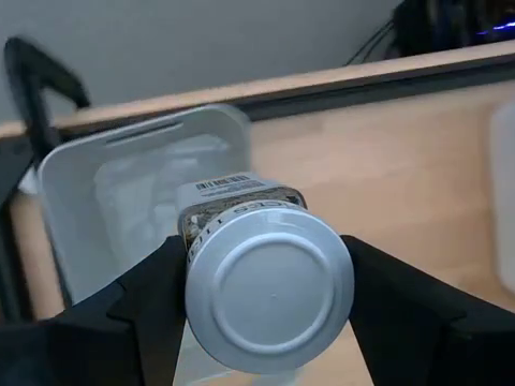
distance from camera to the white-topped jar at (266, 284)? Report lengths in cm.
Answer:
8.4
